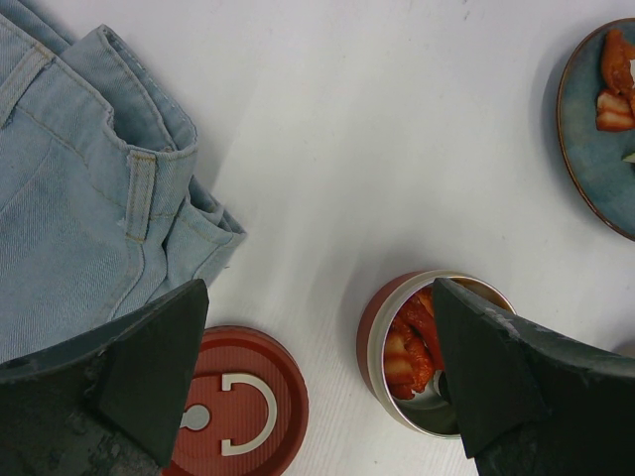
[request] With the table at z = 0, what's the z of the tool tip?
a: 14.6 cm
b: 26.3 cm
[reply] a
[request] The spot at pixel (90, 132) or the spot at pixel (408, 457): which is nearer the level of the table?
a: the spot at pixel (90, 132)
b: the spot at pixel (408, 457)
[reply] b
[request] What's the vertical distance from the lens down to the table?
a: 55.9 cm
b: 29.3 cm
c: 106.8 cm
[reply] b
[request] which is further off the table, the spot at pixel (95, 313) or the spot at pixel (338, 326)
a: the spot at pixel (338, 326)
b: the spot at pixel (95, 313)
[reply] b
